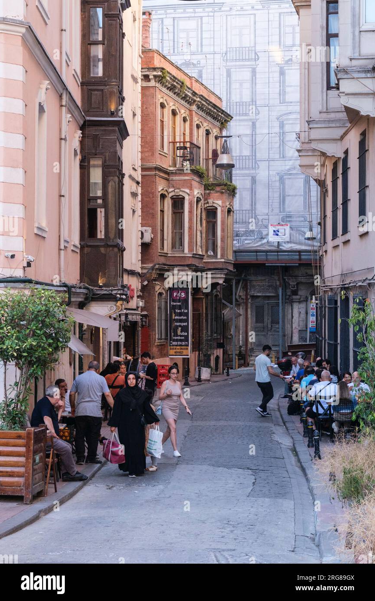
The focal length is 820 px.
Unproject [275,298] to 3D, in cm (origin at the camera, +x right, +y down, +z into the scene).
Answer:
(491, -9, 4581)

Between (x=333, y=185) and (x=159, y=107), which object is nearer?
(x=333, y=185)

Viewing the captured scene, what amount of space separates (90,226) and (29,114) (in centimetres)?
710

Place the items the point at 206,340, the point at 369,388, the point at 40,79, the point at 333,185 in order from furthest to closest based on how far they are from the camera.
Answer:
1. the point at 206,340
2. the point at 333,185
3. the point at 40,79
4. the point at 369,388

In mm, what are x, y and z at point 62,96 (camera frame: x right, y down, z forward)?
(-2574, -4218, 16909)

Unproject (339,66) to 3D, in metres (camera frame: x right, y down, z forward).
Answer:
(2.85, -4.39, 15.35)

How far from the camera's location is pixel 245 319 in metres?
45.9

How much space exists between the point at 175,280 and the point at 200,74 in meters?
15.8

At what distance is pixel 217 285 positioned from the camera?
41782 millimetres

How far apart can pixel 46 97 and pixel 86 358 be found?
347 inches

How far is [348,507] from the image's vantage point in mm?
8850

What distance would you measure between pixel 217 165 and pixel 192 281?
5797 mm

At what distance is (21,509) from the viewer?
995 cm

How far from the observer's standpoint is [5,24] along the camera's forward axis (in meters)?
12.6

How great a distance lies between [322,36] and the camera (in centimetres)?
2118

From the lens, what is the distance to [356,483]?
923cm

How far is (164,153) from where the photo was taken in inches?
1447

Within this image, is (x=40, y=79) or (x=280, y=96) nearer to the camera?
(x=40, y=79)

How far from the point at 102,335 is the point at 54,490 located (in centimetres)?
1269

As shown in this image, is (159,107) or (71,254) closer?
(71,254)

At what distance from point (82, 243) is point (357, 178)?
6.78 m

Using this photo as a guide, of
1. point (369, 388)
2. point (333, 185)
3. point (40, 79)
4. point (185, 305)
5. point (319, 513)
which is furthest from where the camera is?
point (185, 305)

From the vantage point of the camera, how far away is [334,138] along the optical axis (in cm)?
2092
